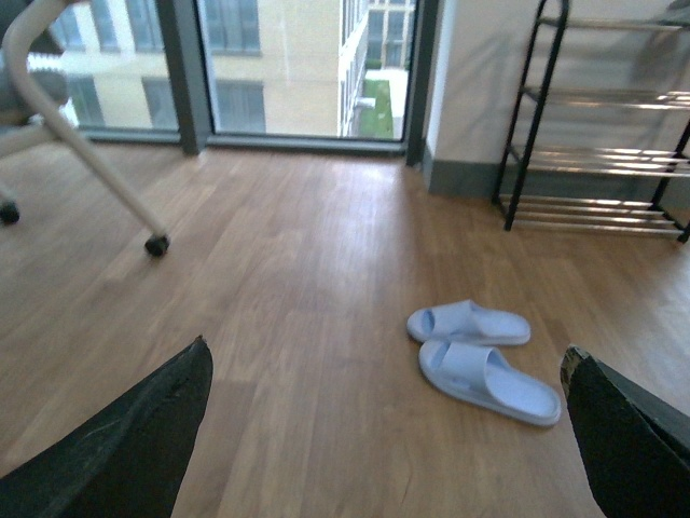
[INFO] the spot at (549, 338) depth from viewpoint: 32.8 inches.
[INFO] the spot at (399, 355) / the spot at (667, 107) distance: 42.0 inches.
[INFO] less depth (the spot at (399, 355) vs the spot at (208, 465)): The spot at (208, 465).
[INFO] farther from lens, the spot at (16, 404) or the spot at (178, 448): The spot at (16, 404).
